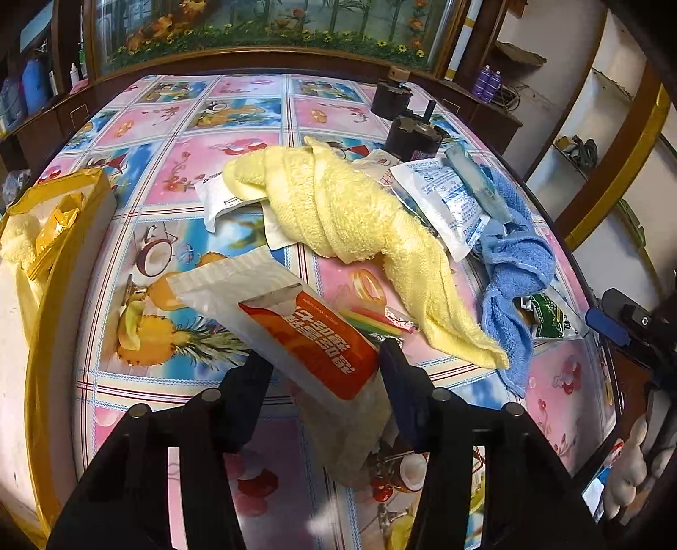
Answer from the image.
Determine whether the spot at (194, 459) is positioned at a distance of less than 2.2cm from the camera. True or false?
Answer: False.
If you stretched a string from the spot at (410, 221) straight to the spot at (236, 120), how long would it be (centimetres)? No need to be exact. Tell me briefly.
Answer: About 28cm.
Estimate the distance that separates the spot at (331, 228) and the spot at (194, 459). (Unit: centimetres) No need to be exact. Answer in a sentence.
Answer: It's about 13cm.
From the camera's point of view, is the spot at (299, 69) or the spot at (258, 347) farther away? Tell me briefly.
Answer: The spot at (299, 69), by depth.
From this vantage point, how far off is the spot at (236, 120) (centimetres)? No need to be exact. Answer in a sentence.
Answer: The depth is 29cm.
Of the two, the spot at (236, 468) and the spot at (410, 221), which is closest to the camera? Answer in a sentence.
Answer: The spot at (236, 468) sits closer.
